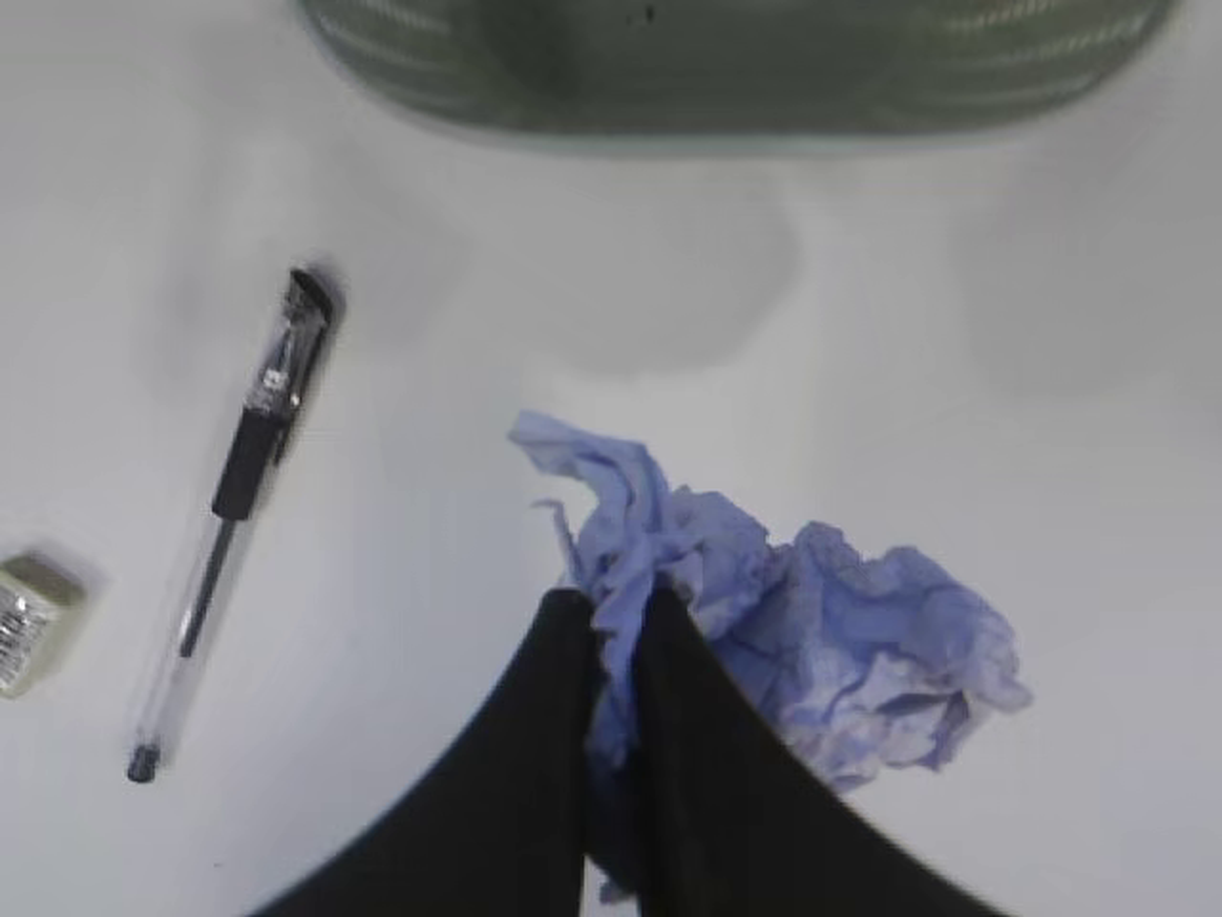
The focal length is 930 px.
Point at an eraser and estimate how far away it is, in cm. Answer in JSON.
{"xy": [29, 616], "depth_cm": 25.8}
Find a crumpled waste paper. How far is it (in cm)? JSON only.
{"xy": [821, 633], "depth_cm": 11.4}
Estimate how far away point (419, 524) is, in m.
0.261
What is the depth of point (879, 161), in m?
0.239
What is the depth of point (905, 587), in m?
0.116
